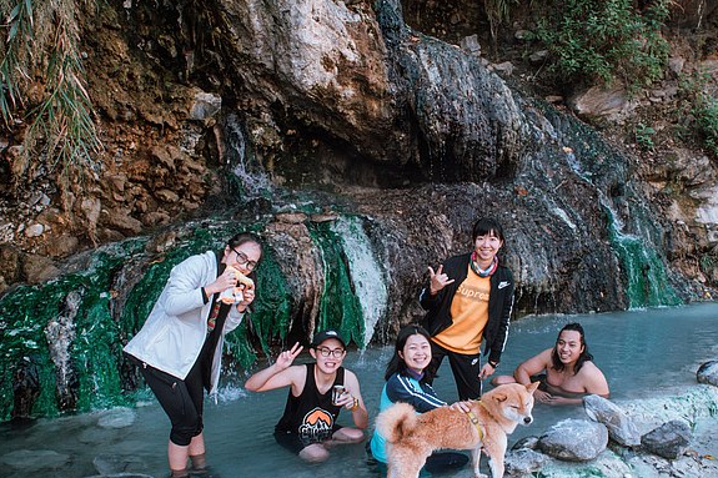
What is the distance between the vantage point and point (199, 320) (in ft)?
10.7

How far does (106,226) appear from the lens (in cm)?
652

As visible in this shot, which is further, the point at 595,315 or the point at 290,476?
the point at 595,315

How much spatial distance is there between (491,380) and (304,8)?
4.79 metres

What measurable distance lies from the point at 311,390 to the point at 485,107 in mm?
5747

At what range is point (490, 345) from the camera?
373 centimetres

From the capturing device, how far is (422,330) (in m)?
3.29

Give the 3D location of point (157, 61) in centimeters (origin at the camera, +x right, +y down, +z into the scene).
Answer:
(-241, -214, 726)

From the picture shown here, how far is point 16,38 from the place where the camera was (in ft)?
15.8

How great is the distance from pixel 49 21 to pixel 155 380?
2.95m

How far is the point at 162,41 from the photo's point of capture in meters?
7.21

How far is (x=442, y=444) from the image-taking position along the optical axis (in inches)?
106

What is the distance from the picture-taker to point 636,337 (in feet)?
21.6

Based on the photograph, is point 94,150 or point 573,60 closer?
point 94,150

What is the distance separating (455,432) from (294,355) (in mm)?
1084

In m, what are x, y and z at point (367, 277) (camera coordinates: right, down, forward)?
(0.11, 0.44, 6.44)

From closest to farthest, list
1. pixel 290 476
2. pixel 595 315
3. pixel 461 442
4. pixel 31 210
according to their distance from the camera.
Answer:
pixel 461 442, pixel 290 476, pixel 31 210, pixel 595 315

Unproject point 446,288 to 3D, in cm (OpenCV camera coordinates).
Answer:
(57, 33, 368)

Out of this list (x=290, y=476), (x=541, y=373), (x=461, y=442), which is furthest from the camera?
(x=541, y=373)

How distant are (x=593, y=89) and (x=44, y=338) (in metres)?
9.78

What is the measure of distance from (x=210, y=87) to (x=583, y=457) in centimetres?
616

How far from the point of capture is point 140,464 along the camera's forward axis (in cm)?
368

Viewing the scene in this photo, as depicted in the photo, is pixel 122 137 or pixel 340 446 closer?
pixel 340 446
